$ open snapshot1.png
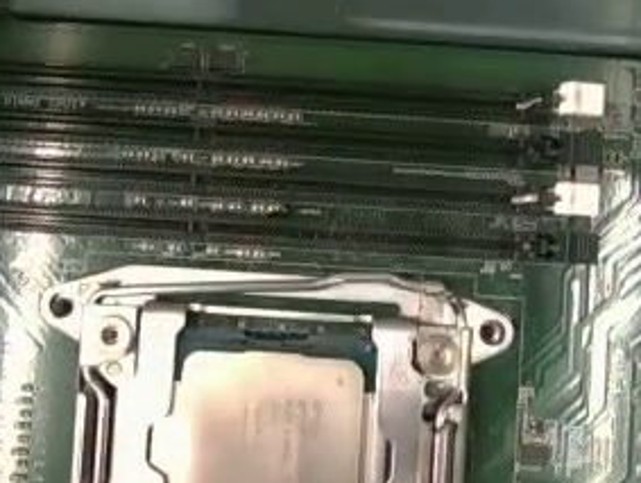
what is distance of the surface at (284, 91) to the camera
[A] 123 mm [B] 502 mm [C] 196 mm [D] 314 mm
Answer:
C
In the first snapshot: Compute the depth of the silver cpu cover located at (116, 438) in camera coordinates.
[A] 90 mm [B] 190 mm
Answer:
B
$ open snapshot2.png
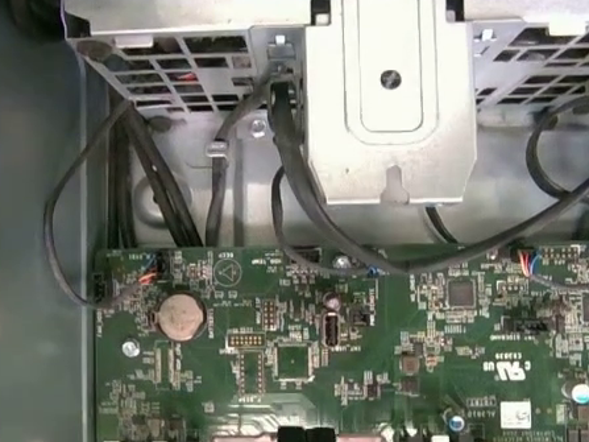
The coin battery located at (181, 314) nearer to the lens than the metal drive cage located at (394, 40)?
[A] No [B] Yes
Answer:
A
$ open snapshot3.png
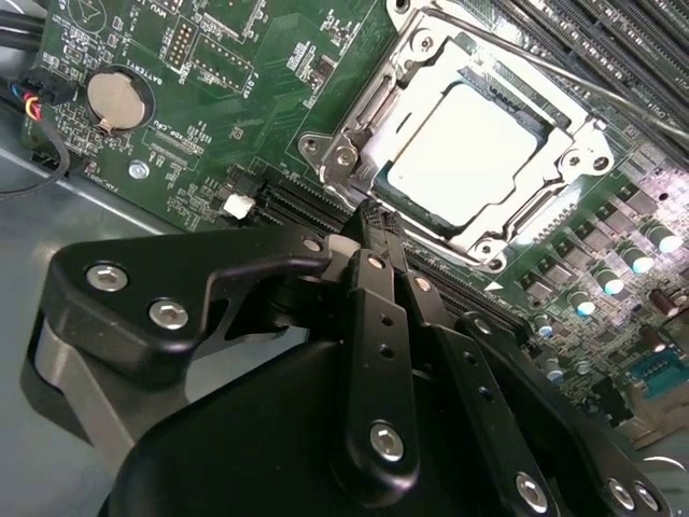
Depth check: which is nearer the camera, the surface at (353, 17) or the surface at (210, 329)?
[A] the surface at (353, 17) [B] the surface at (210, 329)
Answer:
B
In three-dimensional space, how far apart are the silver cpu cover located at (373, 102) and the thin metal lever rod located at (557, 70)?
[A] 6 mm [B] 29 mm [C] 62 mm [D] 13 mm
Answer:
C
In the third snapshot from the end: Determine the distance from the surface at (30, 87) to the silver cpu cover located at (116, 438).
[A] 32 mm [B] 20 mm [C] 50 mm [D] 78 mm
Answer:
D
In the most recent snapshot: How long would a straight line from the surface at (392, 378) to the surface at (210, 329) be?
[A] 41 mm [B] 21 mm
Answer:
A
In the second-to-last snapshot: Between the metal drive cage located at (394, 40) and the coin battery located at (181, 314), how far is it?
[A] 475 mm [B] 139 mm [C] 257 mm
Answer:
B
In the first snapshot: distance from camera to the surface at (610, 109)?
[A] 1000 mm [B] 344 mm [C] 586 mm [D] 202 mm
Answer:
D
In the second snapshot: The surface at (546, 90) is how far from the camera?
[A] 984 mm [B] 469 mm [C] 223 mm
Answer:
C
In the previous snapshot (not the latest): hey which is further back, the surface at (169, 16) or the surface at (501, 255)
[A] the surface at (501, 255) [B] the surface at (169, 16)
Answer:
A
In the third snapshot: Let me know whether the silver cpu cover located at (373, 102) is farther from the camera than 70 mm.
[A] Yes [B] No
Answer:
A
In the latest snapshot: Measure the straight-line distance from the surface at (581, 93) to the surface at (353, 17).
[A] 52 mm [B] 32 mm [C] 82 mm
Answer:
C
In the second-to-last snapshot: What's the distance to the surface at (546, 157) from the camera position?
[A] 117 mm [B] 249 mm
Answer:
B
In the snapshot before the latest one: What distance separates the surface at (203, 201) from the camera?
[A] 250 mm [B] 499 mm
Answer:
A
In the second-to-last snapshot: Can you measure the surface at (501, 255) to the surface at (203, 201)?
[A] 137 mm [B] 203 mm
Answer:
A
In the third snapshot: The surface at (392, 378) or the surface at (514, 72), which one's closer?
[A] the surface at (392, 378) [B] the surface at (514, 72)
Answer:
A
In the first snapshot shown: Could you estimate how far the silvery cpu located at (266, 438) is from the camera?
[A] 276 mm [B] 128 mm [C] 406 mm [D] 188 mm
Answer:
D
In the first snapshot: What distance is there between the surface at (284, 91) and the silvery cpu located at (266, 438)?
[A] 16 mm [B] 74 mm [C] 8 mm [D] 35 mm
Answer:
B
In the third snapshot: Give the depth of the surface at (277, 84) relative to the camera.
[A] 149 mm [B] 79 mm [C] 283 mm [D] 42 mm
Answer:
A
